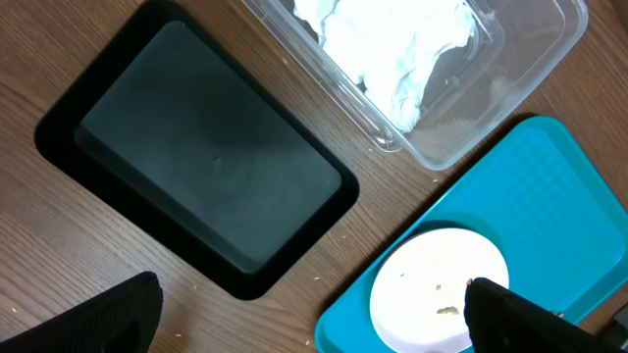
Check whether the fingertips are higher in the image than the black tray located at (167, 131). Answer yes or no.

No.

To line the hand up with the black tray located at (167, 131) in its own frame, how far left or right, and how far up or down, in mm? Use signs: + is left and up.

+156, -31

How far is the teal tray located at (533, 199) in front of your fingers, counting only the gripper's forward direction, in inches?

11.4

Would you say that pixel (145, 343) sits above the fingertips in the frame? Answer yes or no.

No.

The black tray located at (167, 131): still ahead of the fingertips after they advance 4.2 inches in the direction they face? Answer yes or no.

Yes.

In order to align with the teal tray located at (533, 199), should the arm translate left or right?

right

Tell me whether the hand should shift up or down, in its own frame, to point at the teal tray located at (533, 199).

down

